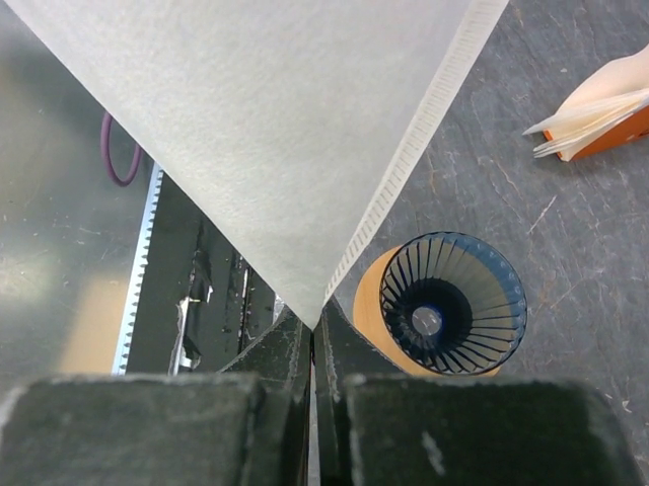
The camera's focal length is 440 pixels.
the depth at the point at column 214, row 393? (Unit: cm) Just the number.
3.4
Estimate how far from the lens the dripper at column 452, row 302 is. (Unit: cm) Just the number.
34.1
If I'm looking through this camera, how far away is the point at column 647, row 334? (Unit: cm) Just the number.
47.9
